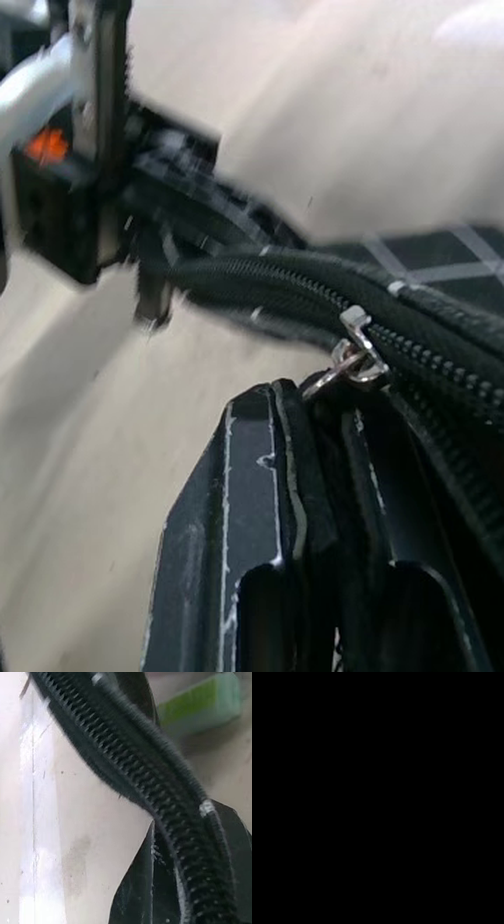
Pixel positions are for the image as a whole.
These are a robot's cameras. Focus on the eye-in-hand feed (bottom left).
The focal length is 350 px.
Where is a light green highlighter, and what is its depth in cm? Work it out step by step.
Position in the image: (197, 703)
Edge pixels: (191, 686), (212, 726)
Size in the image = sqrt((212 - 191)**2 + (726 - 686)**2) = 45 px
True size ~ 2.1 cm
Depth = focal length * true size / size in the image = 350 * 2.1 / 45 = 16.3 cm
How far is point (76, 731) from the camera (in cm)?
6.7
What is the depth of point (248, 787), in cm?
13.6
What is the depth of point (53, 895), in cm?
21.3
